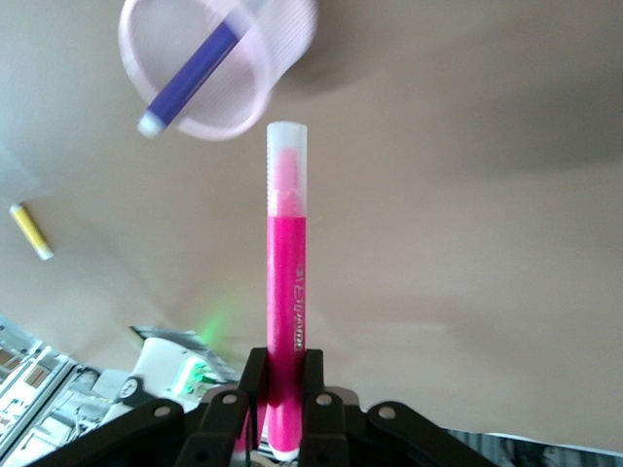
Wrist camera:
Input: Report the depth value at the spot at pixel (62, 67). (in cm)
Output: About 36 cm.
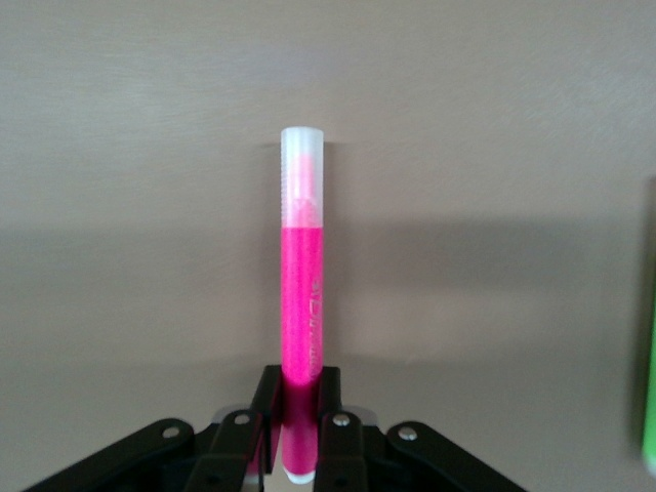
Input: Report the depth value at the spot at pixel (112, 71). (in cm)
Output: About 15 cm.
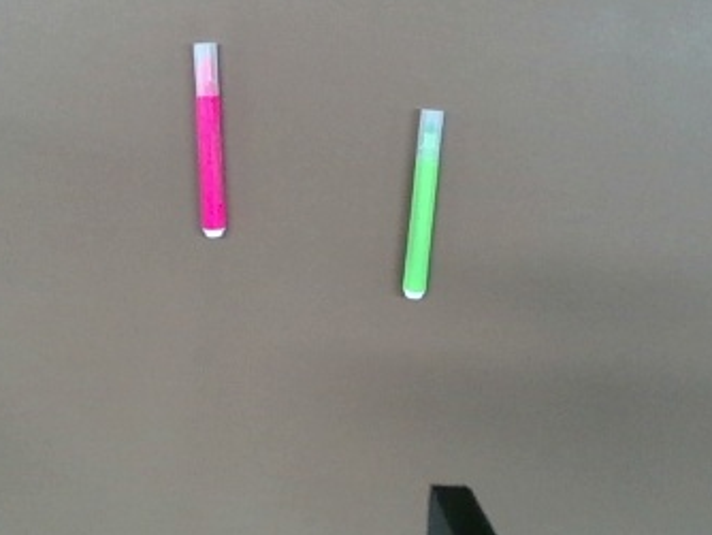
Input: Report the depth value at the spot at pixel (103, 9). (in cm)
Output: About 52 cm.
